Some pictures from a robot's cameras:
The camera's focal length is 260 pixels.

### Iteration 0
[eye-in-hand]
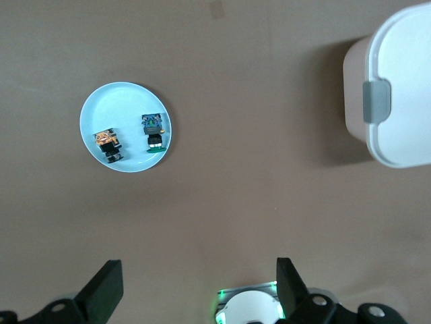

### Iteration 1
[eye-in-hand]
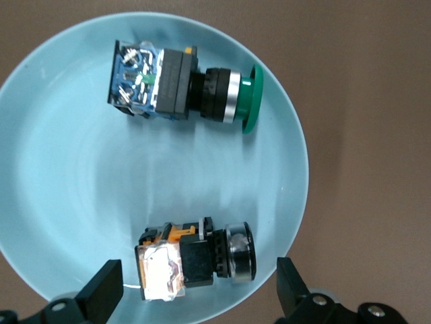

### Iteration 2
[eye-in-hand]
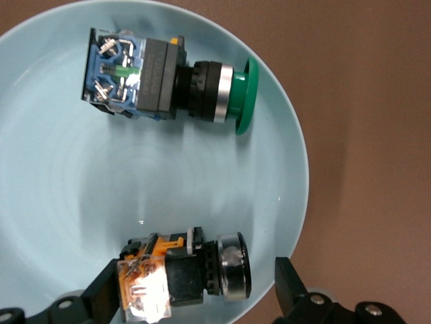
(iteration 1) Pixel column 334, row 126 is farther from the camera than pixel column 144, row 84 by 4 cm.
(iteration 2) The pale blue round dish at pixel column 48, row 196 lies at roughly 15 cm from the camera.
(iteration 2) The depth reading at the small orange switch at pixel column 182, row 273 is 13 cm.
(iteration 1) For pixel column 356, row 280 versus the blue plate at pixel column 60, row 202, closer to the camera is the blue plate at pixel column 60, row 202.
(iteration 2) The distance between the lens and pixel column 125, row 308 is 13 cm.
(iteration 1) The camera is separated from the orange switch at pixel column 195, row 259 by 15 cm.
